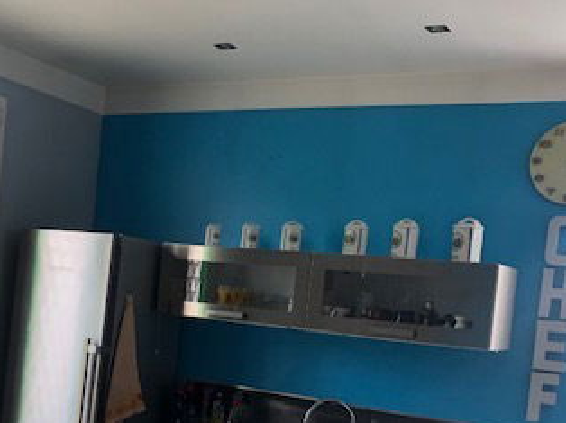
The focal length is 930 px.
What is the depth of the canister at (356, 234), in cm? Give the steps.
Opposite edges: (355, 219), (355, 255)
Real span: about 16.0 cm
Span in pixels = 255 - 219 = 36 px
Distance = focal length * real span / span in pixels = 930 * 16.0 / 36 = 413.3 cm
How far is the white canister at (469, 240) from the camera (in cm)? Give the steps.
Opposite edges: (467, 217), (467, 262)
Real span: about 19.0 cm
Span in pixels = 262 - 217 = 45 px
Distance = focal length * real span / span in pixels = 930 * 19.0 / 45 = 392.7 cm
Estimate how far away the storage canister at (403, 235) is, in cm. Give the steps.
Opposite edges: (405, 217), (405, 258)
Real span: about 17.8 cm
Span in pixels = 258 - 217 = 41 px
Distance = focal length * real span / span in pixels = 930 * 17.8 / 41 = 403.8 cm
